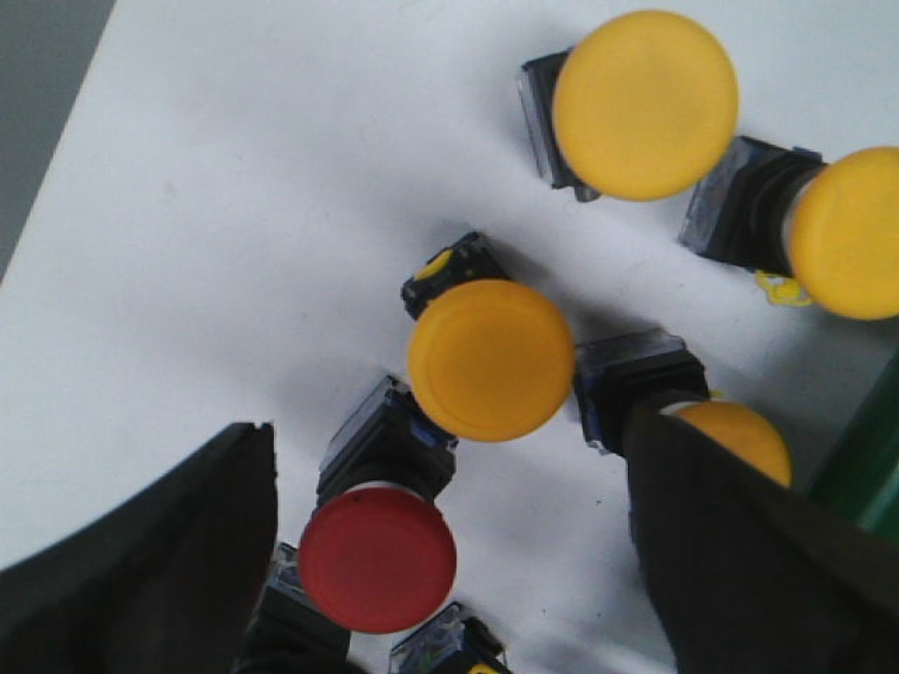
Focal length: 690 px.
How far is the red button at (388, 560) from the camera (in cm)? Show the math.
Physical size ≈ 3.8 cm
Endpoints: (298, 560), (455, 560)
Size in pixels = 455 − 298 = 157 px
Distance = focal length × physical size ÷ size in pixels = 690 × 3.8 ÷ 157 = 16.7 cm
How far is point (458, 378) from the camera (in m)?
0.157
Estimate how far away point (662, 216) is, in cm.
22.5
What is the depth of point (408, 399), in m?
0.225
